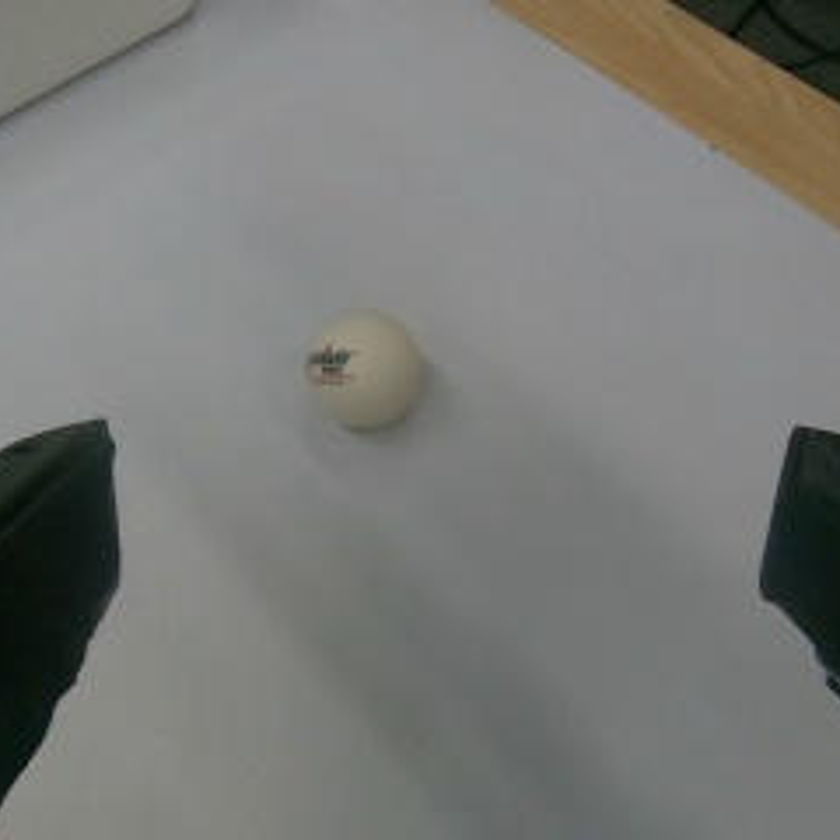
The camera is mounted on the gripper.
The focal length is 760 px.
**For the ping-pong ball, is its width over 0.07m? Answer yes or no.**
no

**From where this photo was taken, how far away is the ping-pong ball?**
0.242m

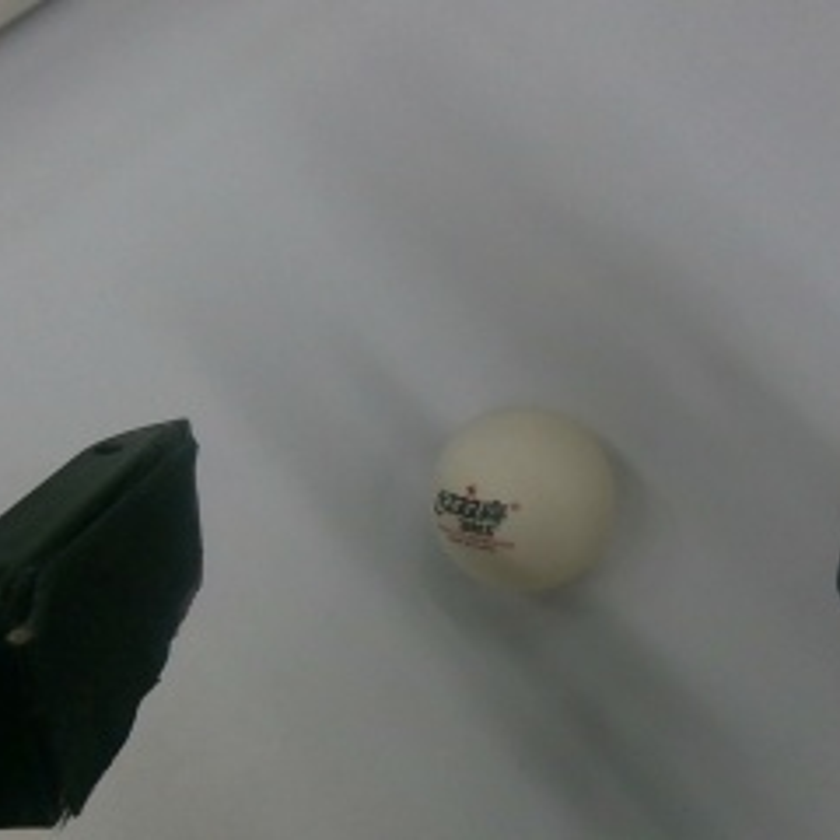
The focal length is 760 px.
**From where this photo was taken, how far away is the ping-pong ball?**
0.150m

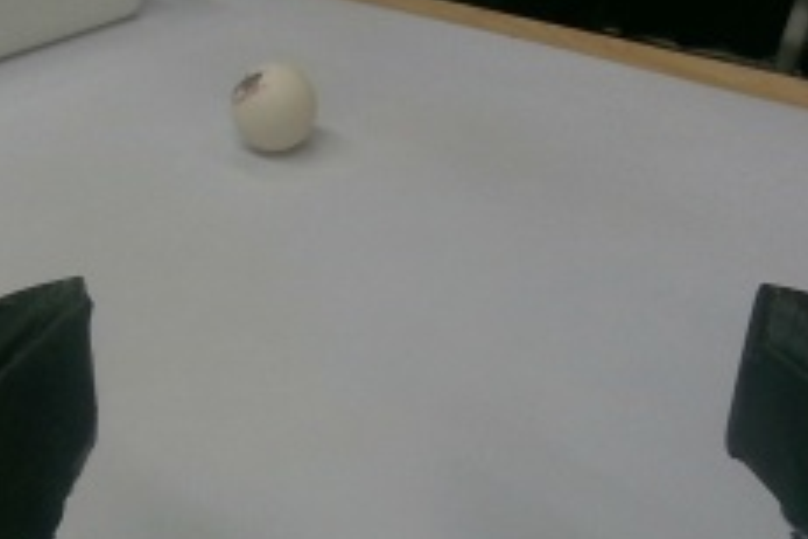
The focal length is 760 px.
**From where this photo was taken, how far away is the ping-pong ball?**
0.336m

